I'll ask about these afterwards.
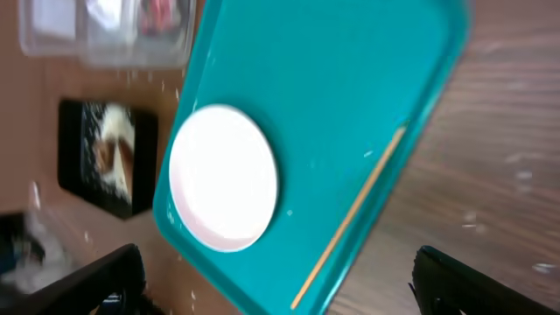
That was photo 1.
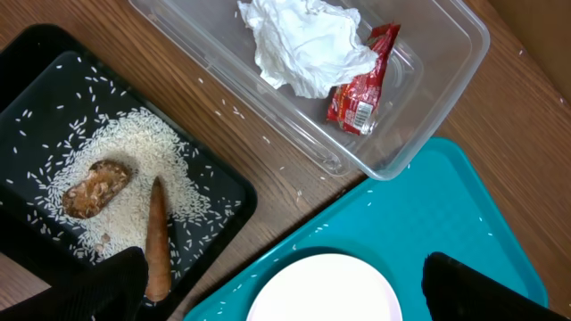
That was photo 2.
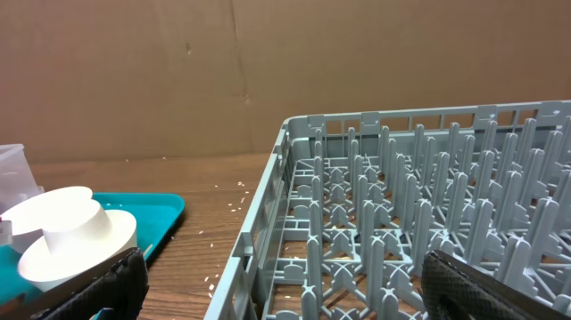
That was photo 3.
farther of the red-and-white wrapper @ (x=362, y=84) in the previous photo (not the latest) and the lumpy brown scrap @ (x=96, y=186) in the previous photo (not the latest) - The red-and-white wrapper.
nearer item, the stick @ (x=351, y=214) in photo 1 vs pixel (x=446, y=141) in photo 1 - Pixel (x=446, y=141) in photo 1.
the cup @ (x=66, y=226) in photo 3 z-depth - 30.3cm.
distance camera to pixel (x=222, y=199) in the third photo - 49.1cm.
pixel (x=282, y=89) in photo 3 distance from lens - 58.2cm.
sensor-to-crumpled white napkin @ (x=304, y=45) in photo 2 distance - 30.0cm.
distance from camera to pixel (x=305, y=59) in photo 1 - 31.5cm.
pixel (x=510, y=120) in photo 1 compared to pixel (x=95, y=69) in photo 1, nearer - Pixel (x=510, y=120) in photo 1.
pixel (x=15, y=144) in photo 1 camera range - 82.9cm.
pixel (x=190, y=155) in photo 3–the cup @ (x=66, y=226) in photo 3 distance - 37.4cm.
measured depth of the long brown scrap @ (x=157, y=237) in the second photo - 29.4cm.
